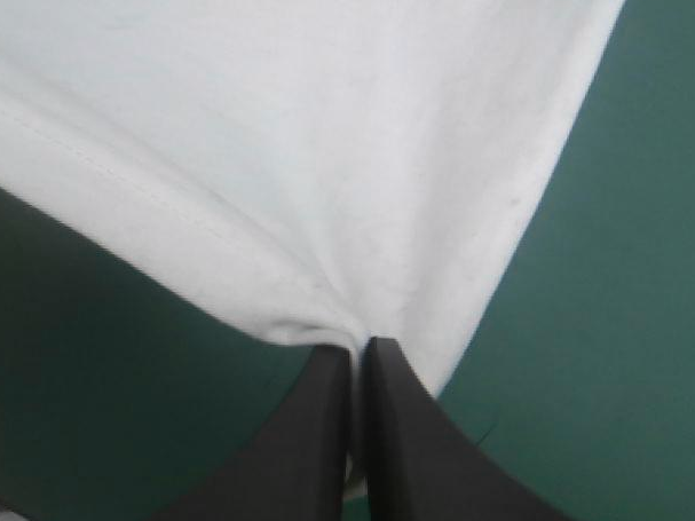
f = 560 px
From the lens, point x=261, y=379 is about 28 centimeters away.
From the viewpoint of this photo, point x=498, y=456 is 28 centimeters away.
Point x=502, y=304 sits 27 centimeters from the camera.
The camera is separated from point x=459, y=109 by 26 centimeters.
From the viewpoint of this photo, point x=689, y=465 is 27 centimeters away.
